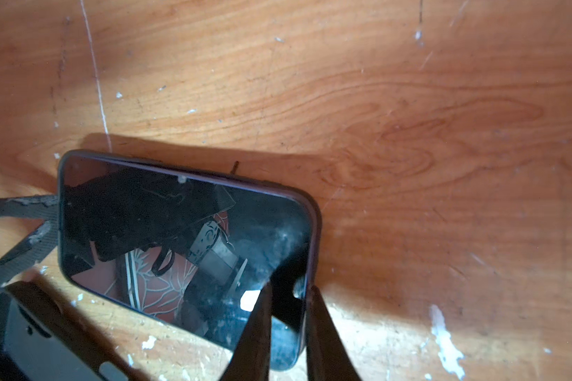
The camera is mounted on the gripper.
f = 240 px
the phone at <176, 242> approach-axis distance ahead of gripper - 2.5cm
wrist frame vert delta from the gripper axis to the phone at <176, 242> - 0.4cm up
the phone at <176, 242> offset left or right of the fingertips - 5.3cm left
